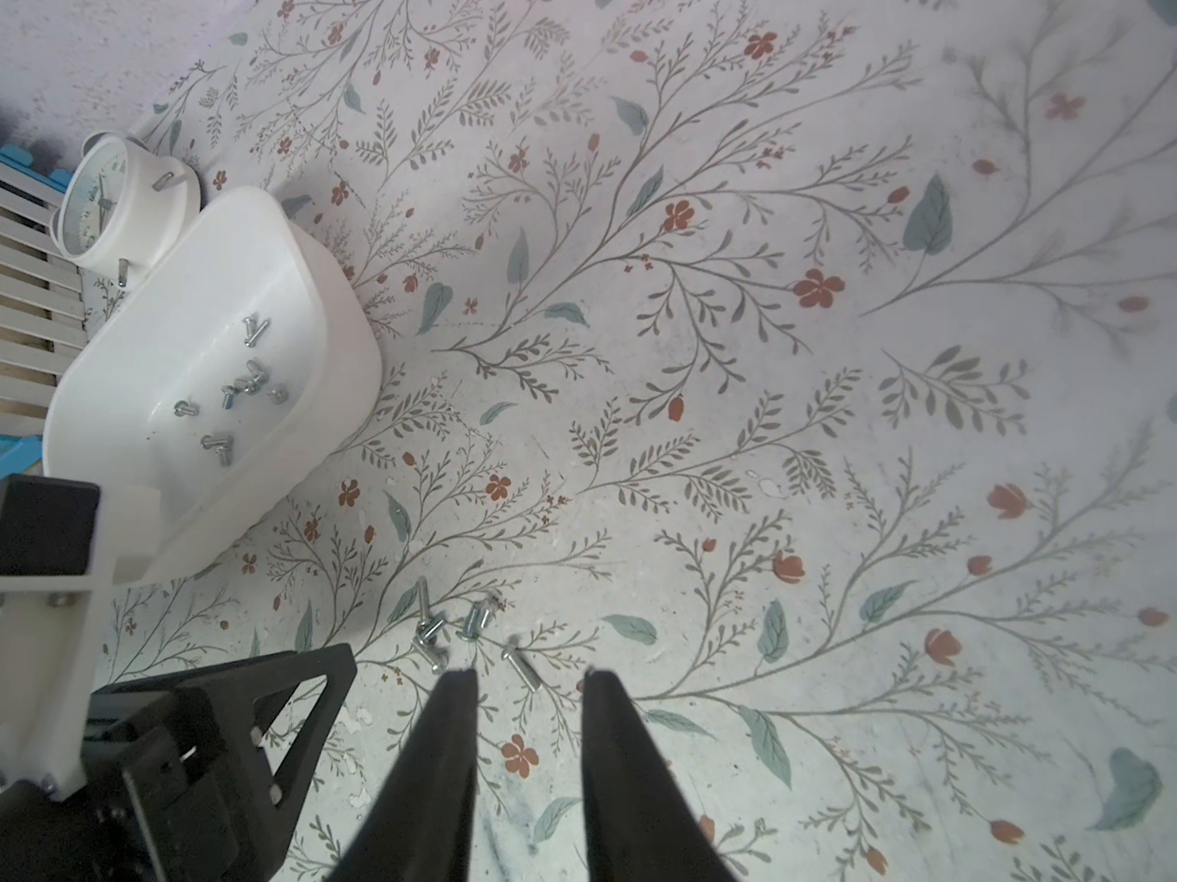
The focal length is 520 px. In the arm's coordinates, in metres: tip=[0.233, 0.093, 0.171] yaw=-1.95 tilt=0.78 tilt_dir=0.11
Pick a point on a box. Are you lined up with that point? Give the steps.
Box: pixel (320, 328)
Where the gripper would land if lowered straight down: (680, 596)
Gap right in the image ≈ -0.164 m
Gap up in the image ≈ 0.122 m
Image right, in the arm's axes = (cos(yaw), sin(yaw)) = (cos(-1.95), sin(-1.95)) = (-0.370, -0.929)
Image up, in the arm's axes = (-sin(yaw), cos(yaw)) = (0.929, -0.370)
Move = gap right × image right + gap up × image up = -0.164 × (-0.370, -0.929) + 0.122 × (0.929, -0.370) = (0.174, 0.107) m
Goal = tip + move = (0.233, 0.093) + (0.174, 0.107) = (0.407, 0.200) m
Distance to move = √(0.174² + 0.107²) = 0.204 m
Lined up (within 0.02 m)? 0.204 ≥ 0.02, so no
